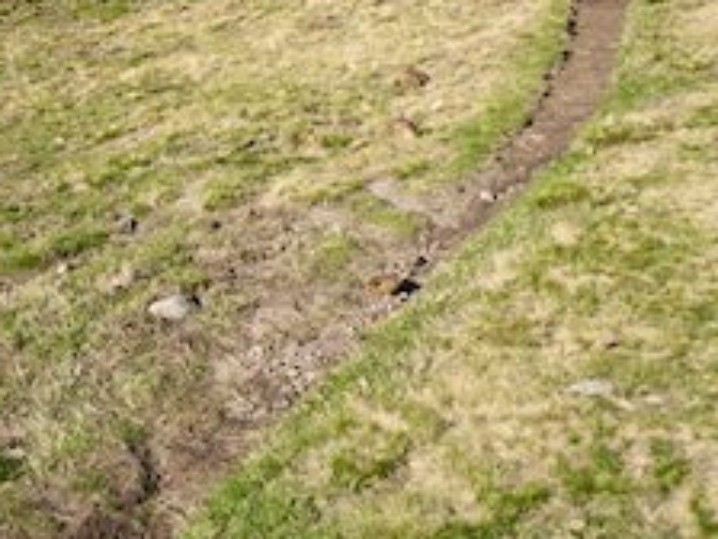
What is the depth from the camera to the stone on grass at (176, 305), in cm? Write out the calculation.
Edges: (148, 314), (200, 302)
Physical size across the view ~ 33.8 cm
Size in the image = sqrt((200 - 148)**2 + (314 - 302)**2) = 53 px
Focal length ~ 1130 px
Distance = focal length * physical size / size in the image = 1130 * 33.8 / 53 = 720.6 cm
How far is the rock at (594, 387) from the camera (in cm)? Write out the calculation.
Edges: (570, 386), (613, 390)
Physical size across the view ~ 20.0 cm
Size in the image = sqrt((613 - 570)**2 + (390 - 386)**2) = 43 px
Distance = focal length * physical size / size in the image = 1130 * 20.0 / 43 = 525.6 cm
